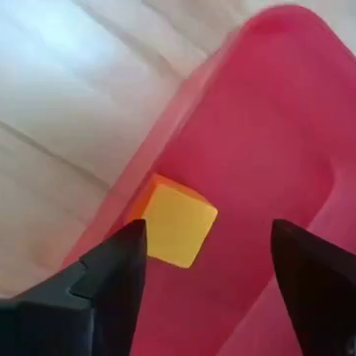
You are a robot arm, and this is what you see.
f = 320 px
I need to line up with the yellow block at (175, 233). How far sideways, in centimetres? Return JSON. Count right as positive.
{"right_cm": -1.2}
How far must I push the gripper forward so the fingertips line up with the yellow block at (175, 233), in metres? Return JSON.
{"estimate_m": 0.024}
